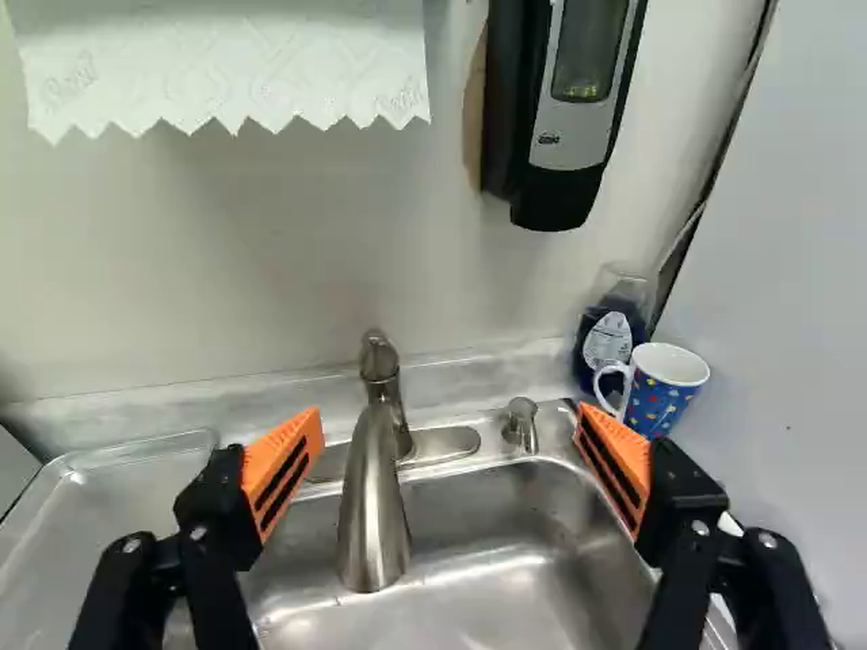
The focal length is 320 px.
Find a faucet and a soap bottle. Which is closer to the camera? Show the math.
Faucet: at (371, 524), depth ≈ 21.0 cm
Soap bottle: at (612, 328), depth ≈ 45.2 cm
Compare the depths: 21.0 < 45.2
Answer: faucet
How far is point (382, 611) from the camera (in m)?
0.478
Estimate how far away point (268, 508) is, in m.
0.129
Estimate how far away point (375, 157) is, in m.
0.352
